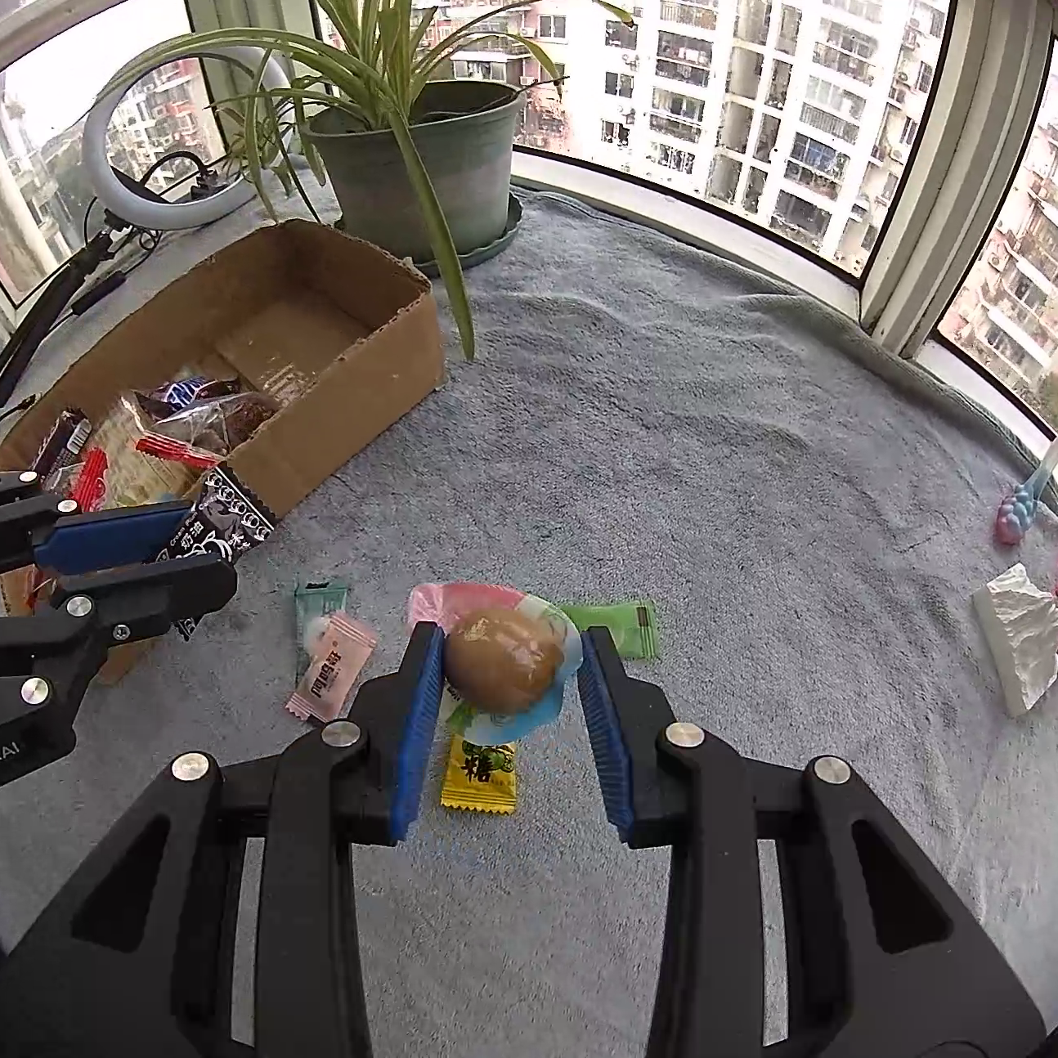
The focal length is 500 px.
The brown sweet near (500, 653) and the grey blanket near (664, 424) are 0.18 metres apart.
